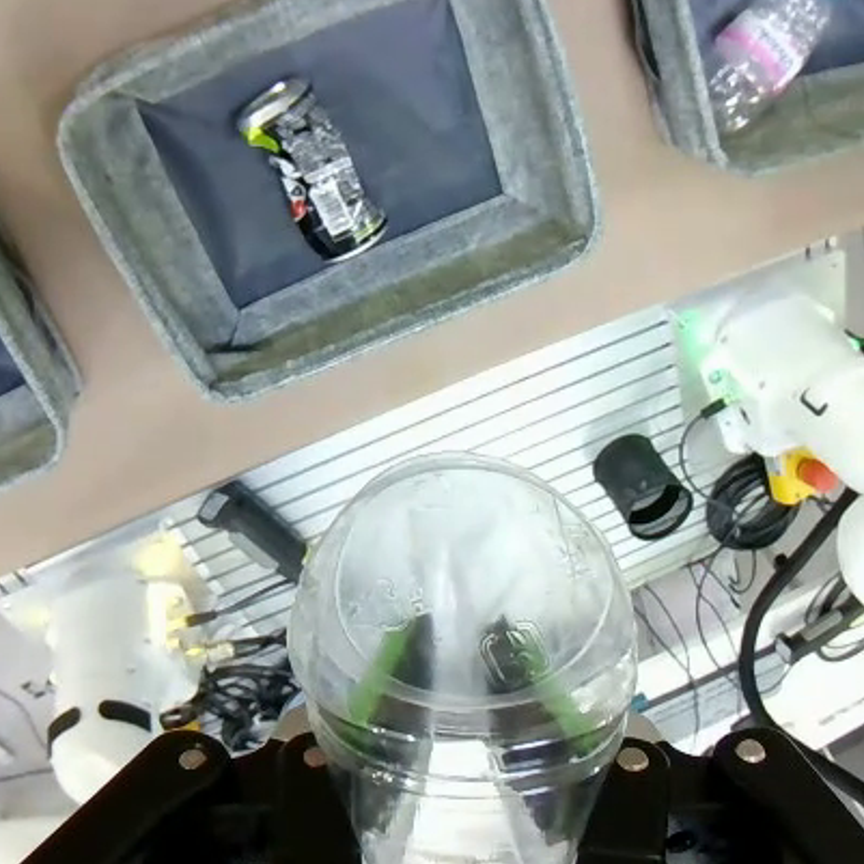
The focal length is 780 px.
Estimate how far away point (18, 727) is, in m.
1.985
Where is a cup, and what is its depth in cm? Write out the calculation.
Location: (462, 666)
Edge pixels: (318, 740), (634, 654)
Apparent size = sqrt((634 - 318)^2 + (740 - 654)^2) = 327 px
True size ≈ 4.7 cm
Depth = focal length * true size / apparent size = 780 * 4.7 / 327 = 11.2 cm
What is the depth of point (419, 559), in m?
0.113
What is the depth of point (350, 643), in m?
0.107
